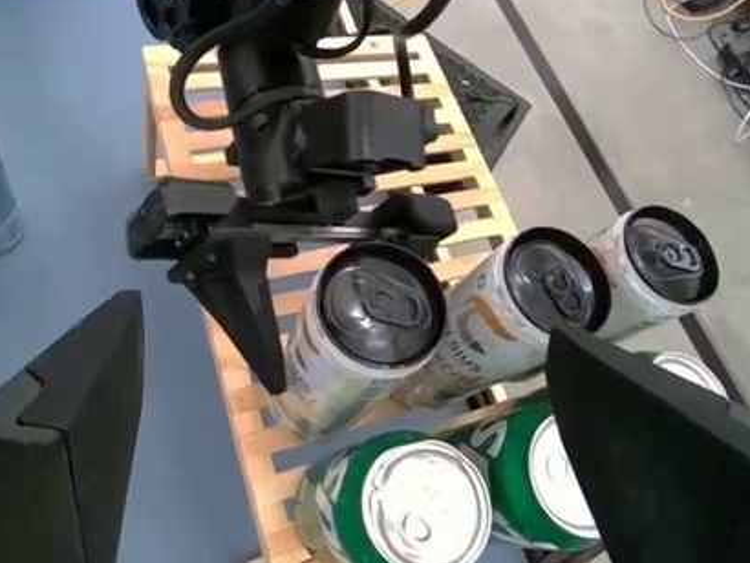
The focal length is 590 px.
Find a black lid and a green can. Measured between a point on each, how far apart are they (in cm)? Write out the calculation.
Black lid: pixel (379, 293), depth ≈ 25.4 cm
Green can: pixel (542, 516), depth ≈ 25.2 cm
Offset in the image plane ≈ 11.8 cm
Depth offset = 25.4 − 25.2 = 0.2 cm
Total distance = √(offset in the image plane² + depth offset²) = √(11.8² + 0.2²) = 11.8 cm
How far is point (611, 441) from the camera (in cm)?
8.7
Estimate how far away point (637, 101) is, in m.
2.189
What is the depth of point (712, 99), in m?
2.313
